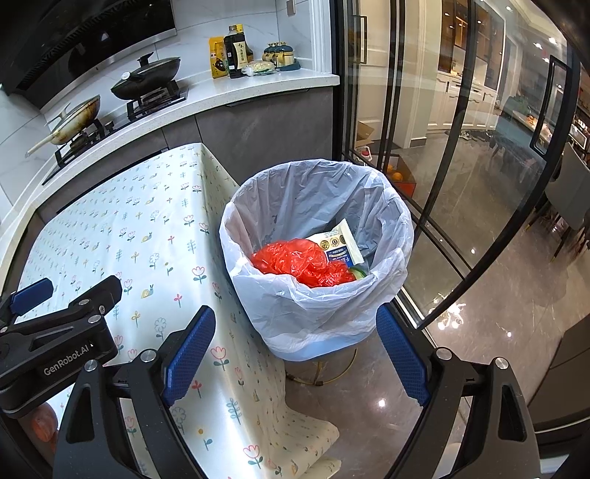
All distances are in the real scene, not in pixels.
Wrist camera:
### Estimate the distance that separates pixel (x=390, y=208) and pixel (x=371, y=249).
around 10.8 centimeters

### Find any trash and give the pixel.
(x=306, y=260)

### Camera distance of the lined bin near (x=317, y=324)?
around 26.7 centimeters

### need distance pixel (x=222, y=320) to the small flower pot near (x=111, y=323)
I'd need a view that shows the small flower pot, and this one doesn't.

### Of pixel (x=167, y=136) and pixel (x=201, y=382), which is a longer way from the camera?
pixel (x=167, y=136)

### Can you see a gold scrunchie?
nope

